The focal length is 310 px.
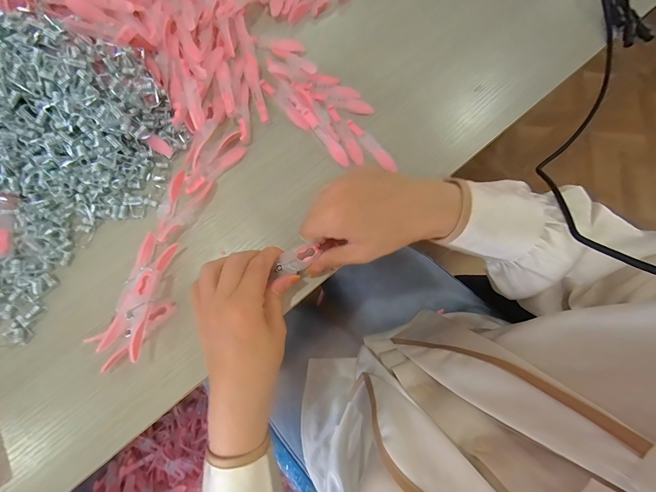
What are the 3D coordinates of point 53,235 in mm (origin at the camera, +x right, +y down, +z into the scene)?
(-270, -11, 303)

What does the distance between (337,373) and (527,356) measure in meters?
0.27

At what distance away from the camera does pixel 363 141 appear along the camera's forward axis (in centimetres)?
33.5

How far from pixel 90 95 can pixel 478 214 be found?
0.38 metres

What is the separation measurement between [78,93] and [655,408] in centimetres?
49.7

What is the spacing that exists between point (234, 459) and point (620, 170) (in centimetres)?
153.0

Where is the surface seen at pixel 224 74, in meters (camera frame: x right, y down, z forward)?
(-0.115, -0.192, 0.344)

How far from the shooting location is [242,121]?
0.34 m

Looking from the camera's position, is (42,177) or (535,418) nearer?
(535,418)

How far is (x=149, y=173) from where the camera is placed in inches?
12.85

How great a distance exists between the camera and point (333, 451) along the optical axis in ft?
1.33

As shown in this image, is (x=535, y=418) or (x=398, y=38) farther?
(x=398, y=38)

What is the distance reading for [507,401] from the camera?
20.8 cm

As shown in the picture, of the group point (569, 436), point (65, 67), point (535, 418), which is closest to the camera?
point (569, 436)

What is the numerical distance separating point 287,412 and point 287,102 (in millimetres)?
414

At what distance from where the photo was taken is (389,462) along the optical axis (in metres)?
0.23

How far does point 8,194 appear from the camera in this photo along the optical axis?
308 millimetres

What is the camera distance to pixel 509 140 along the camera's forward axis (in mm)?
1133

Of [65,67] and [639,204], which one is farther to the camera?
[639,204]

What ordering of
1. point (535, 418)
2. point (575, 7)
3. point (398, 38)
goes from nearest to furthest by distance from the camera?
1. point (535, 418)
2. point (575, 7)
3. point (398, 38)

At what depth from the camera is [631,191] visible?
115.1cm

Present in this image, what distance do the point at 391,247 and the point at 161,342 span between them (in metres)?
0.23

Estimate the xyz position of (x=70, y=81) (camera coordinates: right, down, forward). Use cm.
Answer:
(-25.1, -16.0, 29.9)
